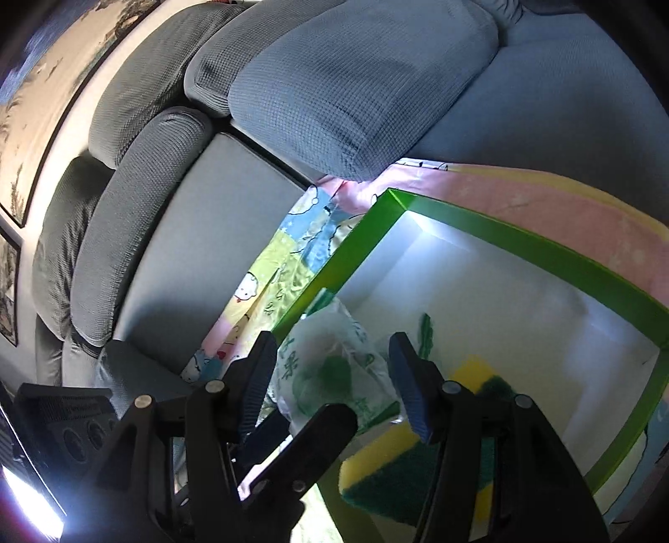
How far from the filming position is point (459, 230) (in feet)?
0.63

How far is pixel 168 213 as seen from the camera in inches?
19.67

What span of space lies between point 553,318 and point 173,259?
67.0 cm

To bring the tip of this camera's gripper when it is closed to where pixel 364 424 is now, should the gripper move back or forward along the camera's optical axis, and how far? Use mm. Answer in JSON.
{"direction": "back", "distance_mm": 27}

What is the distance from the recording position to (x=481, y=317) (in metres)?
0.18

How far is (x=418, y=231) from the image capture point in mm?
265

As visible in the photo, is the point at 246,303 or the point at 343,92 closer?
the point at 343,92

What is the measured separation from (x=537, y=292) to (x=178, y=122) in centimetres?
64.8

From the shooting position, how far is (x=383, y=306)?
0.26 metres

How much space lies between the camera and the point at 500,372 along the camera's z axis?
144 millimetres

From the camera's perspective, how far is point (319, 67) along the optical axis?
1.049ft

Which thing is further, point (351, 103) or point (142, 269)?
point (142, 269)

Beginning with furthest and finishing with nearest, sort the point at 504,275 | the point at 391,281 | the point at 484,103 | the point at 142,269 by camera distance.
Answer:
the point at 142,269
the point at 484,103
the point at 391,281
the point at 504,275

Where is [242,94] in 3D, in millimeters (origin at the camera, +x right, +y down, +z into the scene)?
(-166, -321, 360)

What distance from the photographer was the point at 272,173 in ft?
1.75

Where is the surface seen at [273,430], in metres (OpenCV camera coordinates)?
(-0.037, 0.095, 0.131)

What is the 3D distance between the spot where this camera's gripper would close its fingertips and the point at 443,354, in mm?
107

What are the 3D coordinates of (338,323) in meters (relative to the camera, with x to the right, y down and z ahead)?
(0.002, 0.028, 0.139)

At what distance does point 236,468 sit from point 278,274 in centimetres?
43.4

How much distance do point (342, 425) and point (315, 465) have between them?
0.067 feet

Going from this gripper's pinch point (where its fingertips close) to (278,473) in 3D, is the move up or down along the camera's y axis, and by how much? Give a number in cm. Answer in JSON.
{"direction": "down", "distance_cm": 3.3}

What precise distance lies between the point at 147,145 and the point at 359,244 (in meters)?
0.53

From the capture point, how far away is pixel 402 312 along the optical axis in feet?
0.78

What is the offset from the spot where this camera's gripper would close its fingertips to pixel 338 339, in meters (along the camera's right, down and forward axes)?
(0.001, -0.002, 0.001)

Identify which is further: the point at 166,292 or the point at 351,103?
the point at 166,292

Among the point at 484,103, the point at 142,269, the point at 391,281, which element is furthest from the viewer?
the point at 142,269

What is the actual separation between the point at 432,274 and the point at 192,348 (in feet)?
2.03
